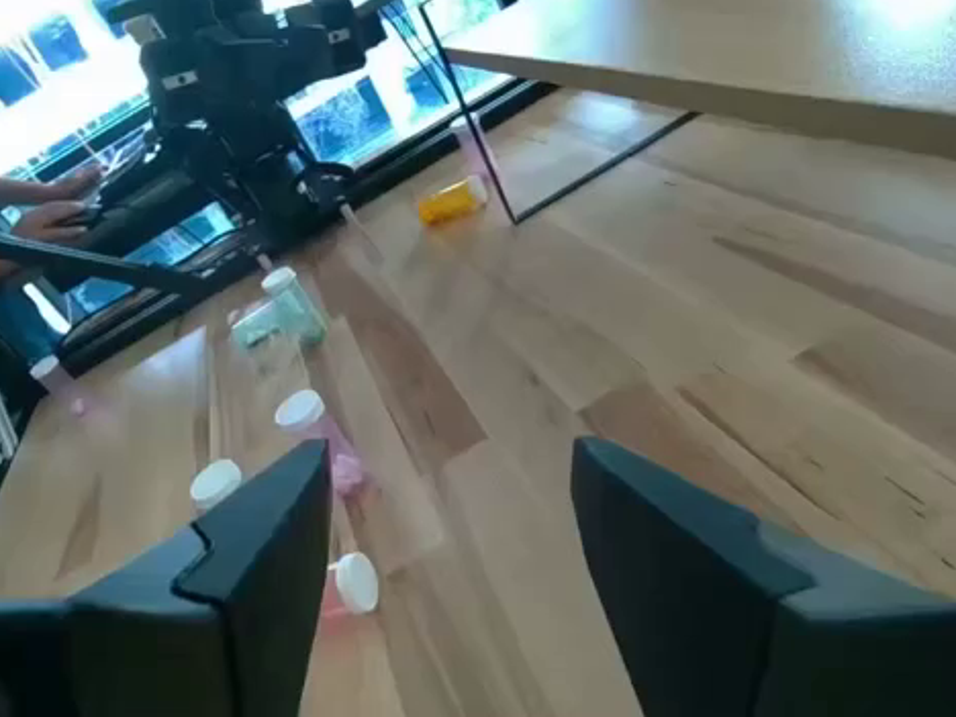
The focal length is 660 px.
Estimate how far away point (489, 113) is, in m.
0.738
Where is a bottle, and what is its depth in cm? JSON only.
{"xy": [460, 199], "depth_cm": 59.7}
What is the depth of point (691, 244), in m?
0.404
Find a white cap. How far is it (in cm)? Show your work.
Location: (215, 479)
Edges: (192, 501), (237, 465)
Span in the image = sqrt((237 - 192)**2 + (501 - 465)**2) = 58 px
Physical span ~ 2.8 cm
Depth = focal length * physical span / span in the image = 660 * 2.8 / 58 = 31.9 cm
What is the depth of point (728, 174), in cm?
44.5
